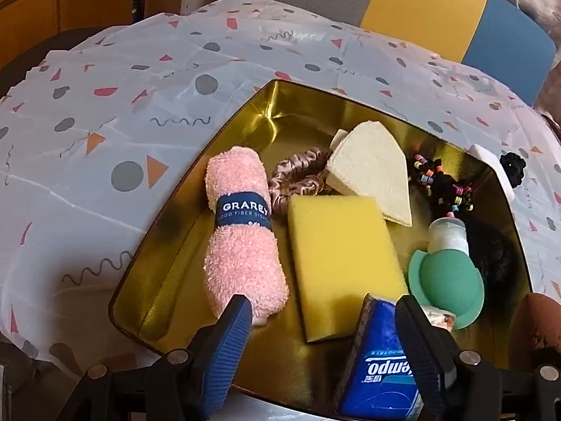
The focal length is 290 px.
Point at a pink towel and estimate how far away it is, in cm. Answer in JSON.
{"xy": [241, 263], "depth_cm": 15.5}
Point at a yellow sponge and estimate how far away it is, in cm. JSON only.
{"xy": [343, 250], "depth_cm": 18.9}
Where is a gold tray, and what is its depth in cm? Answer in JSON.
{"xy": [159, 304], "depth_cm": 16.0}
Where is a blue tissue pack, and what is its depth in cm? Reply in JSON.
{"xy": [377, 387], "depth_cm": 13.5}
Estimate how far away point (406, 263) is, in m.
0.241
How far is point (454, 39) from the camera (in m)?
0.791
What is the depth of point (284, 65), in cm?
41.1
